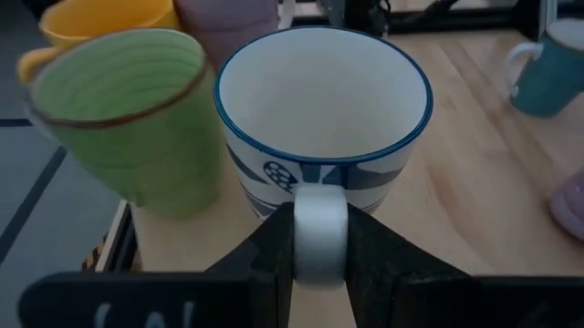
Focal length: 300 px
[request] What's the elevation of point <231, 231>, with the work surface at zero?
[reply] Its height is 148 millimeters.
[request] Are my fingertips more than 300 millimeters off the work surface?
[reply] No
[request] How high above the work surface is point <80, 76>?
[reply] Its height is 239 millimeters.
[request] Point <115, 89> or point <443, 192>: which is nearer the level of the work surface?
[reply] Point <443, 192> is lower.
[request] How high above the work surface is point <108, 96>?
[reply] Its height is 223 millimeters.
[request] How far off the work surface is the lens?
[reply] The camera is at 332 millimeters.
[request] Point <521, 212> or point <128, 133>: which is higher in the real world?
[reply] It's point <128, 133>.
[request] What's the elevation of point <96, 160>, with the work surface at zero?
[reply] Its height is 226 millimeters.
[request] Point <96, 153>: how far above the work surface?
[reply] It's 231 millimeters up.
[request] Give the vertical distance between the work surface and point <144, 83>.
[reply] Its height is 222 millimeters.
